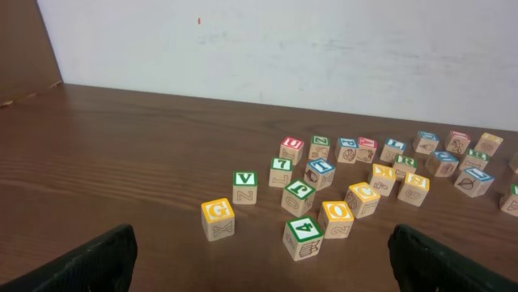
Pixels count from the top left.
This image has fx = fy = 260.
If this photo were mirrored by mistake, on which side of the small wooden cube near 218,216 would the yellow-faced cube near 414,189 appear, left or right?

Left.

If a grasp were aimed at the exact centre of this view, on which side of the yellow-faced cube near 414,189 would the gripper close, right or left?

Left.

